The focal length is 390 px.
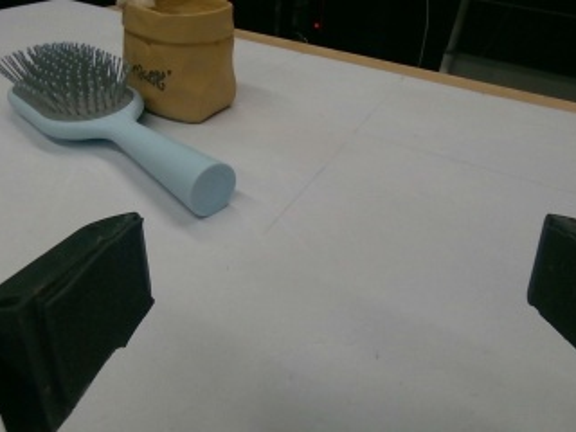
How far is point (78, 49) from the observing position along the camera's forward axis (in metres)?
0.29

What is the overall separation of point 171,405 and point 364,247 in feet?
0.37

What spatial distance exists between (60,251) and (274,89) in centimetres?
31.4

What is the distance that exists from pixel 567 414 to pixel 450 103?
0.929ft

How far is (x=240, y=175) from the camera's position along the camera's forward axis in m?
0.25

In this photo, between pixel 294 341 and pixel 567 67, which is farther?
pixel 567 67

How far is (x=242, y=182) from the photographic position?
242mm

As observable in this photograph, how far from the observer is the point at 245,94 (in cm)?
34.7

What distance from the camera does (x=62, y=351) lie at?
2.48 inches

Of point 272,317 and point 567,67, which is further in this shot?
point 567,67

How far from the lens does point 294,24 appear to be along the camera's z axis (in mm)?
1854

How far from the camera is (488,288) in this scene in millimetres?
182

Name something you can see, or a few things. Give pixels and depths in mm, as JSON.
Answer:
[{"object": "pouch", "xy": [180, 58], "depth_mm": 268}]

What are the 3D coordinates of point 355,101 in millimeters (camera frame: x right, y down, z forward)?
(61, -102, 347)

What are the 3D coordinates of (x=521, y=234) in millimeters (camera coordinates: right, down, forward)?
(130, 11, 212)

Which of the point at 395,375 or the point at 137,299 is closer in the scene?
the point at 137,299

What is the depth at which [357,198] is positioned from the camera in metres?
0.23

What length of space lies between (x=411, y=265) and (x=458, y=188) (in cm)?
8.4
